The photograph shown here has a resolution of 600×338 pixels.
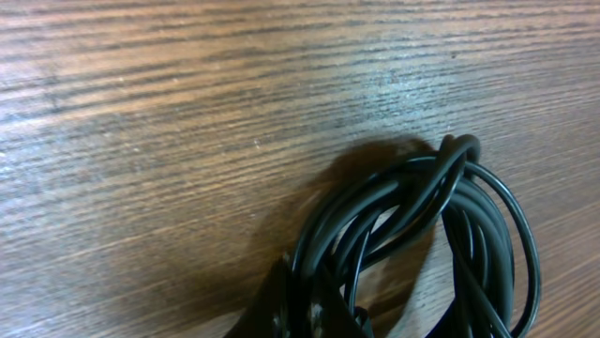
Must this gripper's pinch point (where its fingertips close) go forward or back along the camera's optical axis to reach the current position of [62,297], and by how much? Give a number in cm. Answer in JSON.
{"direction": "back", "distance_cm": 1.9}

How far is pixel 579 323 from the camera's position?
18.0 centimetres

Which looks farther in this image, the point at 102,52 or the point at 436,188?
the point at 436,188

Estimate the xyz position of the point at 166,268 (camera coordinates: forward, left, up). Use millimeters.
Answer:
(85, 38, -27)

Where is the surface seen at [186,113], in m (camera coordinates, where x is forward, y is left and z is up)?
(0.079, 0.030, 0.015)

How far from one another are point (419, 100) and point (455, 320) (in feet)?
0.28

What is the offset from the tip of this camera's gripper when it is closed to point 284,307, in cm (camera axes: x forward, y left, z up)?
(-2.3, 0.3, 0.1)

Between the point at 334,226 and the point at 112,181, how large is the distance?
0.199 feet

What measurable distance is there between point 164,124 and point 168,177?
0.01 meters

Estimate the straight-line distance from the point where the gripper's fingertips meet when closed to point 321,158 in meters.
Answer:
0.04

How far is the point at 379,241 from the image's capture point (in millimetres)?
96

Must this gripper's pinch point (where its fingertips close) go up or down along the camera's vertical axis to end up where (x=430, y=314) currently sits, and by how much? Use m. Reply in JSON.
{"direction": "down", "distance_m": 0.028}

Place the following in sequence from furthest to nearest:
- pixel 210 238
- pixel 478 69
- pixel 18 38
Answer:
pixel 478 69, pixel 210 238, pixel 18 38

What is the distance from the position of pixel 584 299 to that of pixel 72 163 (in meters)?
0.26

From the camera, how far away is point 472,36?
10.9 centimetres

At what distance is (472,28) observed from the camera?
0.11 metres

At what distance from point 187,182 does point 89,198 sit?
0.076 ft

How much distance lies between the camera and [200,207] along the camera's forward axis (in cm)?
8.5

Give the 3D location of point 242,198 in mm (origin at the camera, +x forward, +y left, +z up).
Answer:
(89, 17, -8)

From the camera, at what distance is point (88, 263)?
0.254ft

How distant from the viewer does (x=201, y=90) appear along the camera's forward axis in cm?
8.0

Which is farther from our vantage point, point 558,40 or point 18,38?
point 558,40

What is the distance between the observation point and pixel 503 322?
4.43 inches

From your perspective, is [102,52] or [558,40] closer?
[102,52]

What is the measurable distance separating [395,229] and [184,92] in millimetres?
73

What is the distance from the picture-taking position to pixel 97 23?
0.226 feet

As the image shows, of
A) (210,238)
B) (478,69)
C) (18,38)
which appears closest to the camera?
(18,38)
